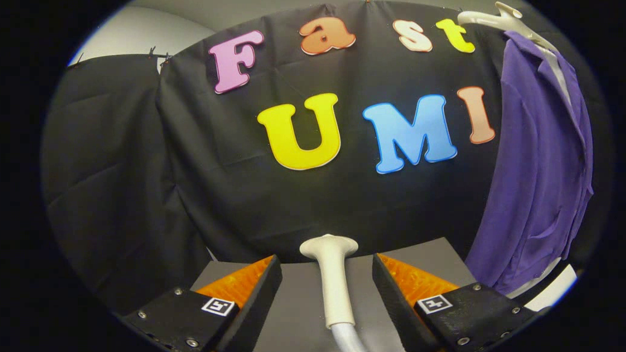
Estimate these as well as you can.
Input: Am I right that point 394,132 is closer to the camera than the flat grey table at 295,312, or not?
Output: no
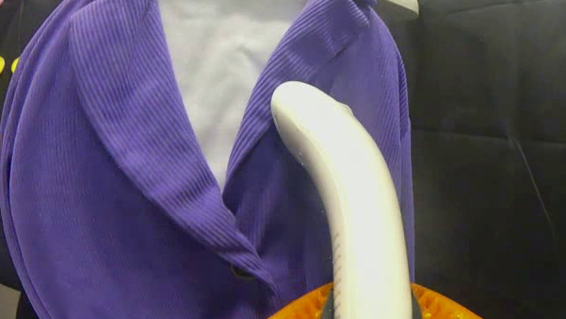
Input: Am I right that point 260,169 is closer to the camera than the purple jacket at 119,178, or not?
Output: no
